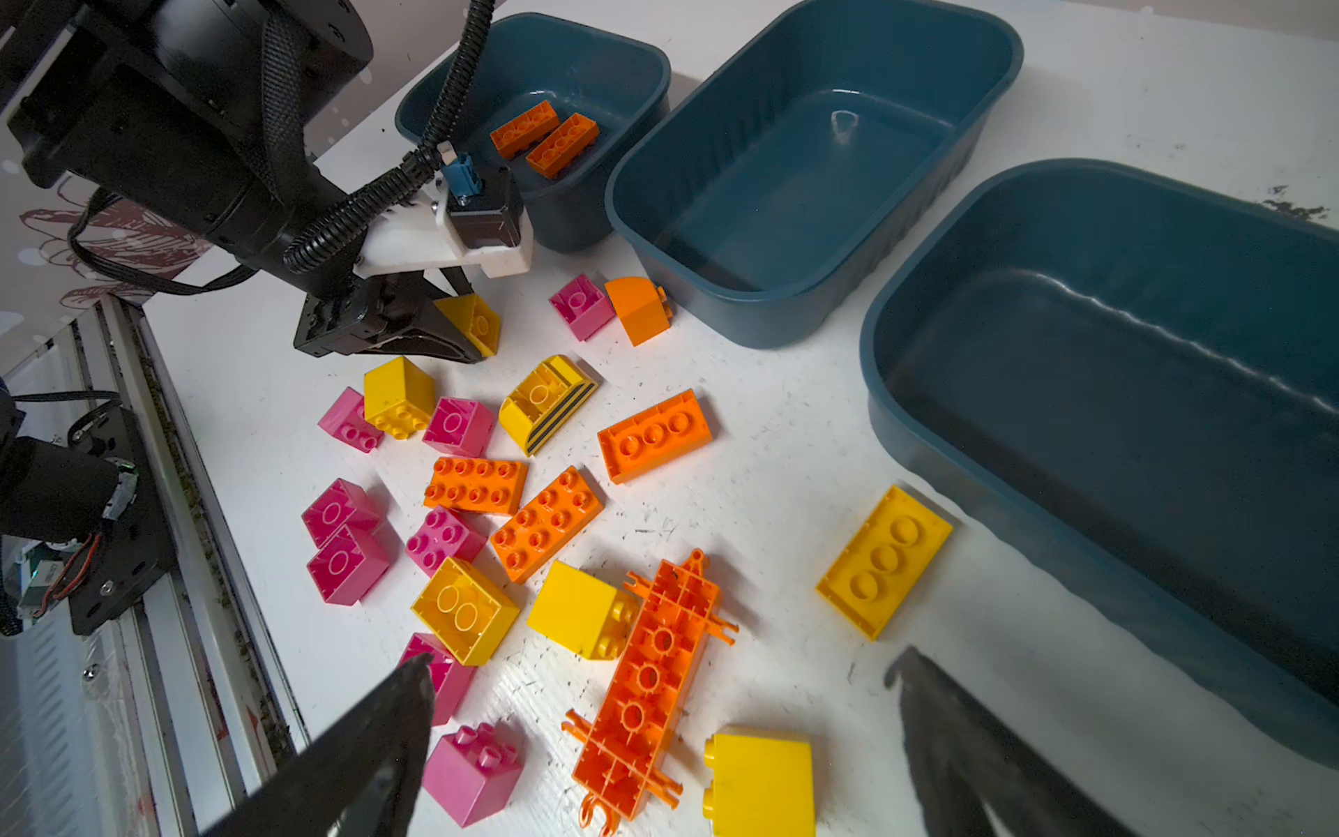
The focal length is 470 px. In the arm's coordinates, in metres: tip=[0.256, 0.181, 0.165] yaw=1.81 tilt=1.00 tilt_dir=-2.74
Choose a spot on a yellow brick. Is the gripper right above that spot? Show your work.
Yellow brick: pixel (761, 778)
Where the gripper would land: (741, 685)
Offset right in the picture: about 0.008 m
Offset up in the picture: about -0.030 m
Picture right, in the arm's axes = (cos(yaw), sin(yaw)) = (cos(1.81), sin(1.81)) = (-0.237, 0.972)
Picture up, in the arm's axes = (-sin(yaw), cos(yaw)) = (-0.972, -0.237)
Move = offset right * picture right + offset up * picture up = 0.008 * (-0.237, 0.972) + (-0.030) * (-0.972, -0.237) = (0.027, 0.015) m
Goal = tip + move = (0.256, 0.181) + (0.027, 0.015) = (0.283, 0.196) m
Length of the move = sqrt(0.027^2 + 0.015^2) = 0.031 m
Lined up (within 0.02 m)? 0.031 >= 0.02, so no
